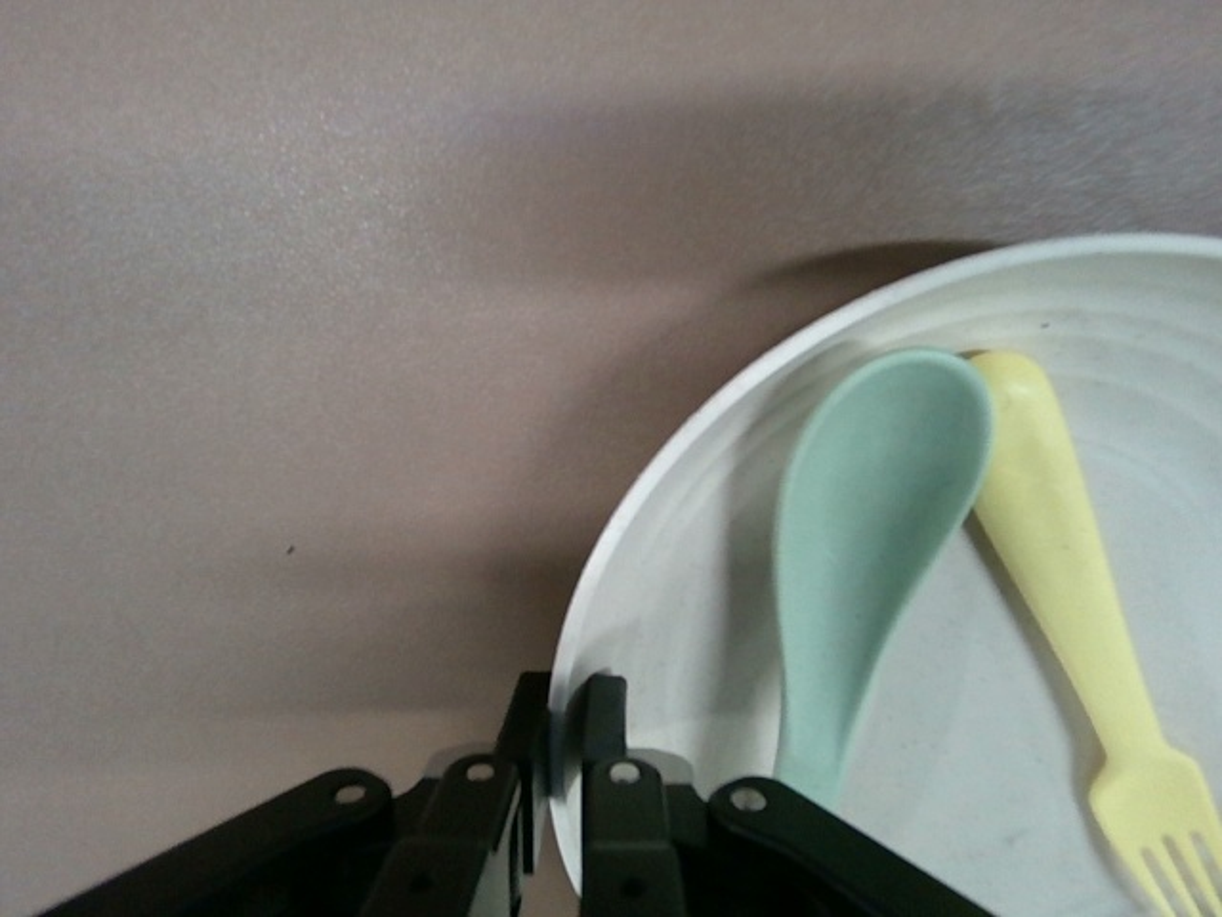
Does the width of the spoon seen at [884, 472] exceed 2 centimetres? Yes
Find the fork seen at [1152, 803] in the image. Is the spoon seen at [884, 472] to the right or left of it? Left
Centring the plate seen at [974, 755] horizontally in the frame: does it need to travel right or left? Left
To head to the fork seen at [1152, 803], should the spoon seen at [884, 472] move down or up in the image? Down
